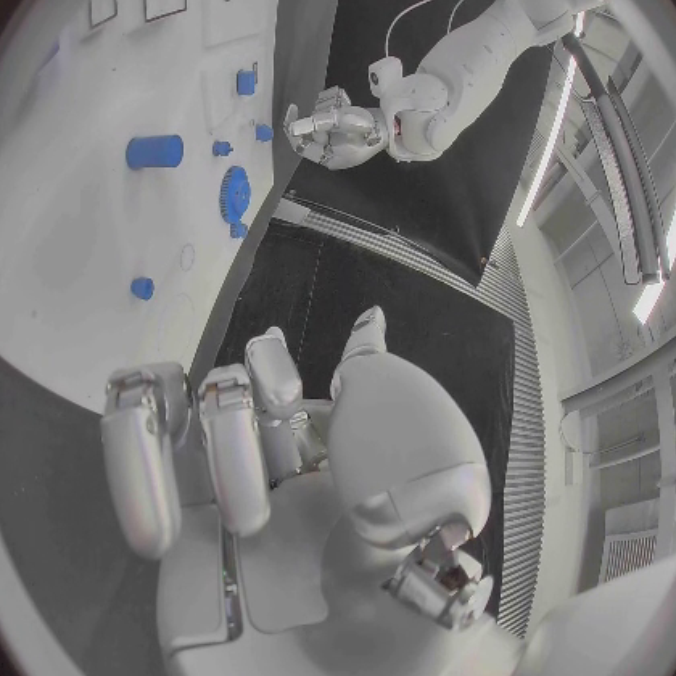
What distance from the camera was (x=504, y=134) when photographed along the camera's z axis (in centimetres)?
70.6

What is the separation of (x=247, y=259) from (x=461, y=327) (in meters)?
0.989

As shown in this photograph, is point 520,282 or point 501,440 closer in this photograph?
point 501,440

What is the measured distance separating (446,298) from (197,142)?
109.8 cm

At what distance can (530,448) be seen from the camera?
0.868m

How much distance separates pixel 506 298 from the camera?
120.3 cm

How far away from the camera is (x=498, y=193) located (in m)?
0.884

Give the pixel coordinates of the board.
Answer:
(61, 229)

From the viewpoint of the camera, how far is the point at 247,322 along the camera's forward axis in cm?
81.0

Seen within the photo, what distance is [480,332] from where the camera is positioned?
99.8 cm

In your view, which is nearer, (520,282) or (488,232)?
(488,232)

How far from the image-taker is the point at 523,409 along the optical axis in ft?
3.090

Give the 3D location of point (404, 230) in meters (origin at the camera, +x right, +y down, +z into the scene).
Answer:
(0.345, -0.446, 1.051)

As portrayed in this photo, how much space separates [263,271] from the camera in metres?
0.875

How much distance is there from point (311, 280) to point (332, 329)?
19.3cm

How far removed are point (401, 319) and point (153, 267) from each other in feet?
2.973

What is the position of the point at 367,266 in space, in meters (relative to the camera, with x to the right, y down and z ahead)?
(0.137, -0.266, 0.983)
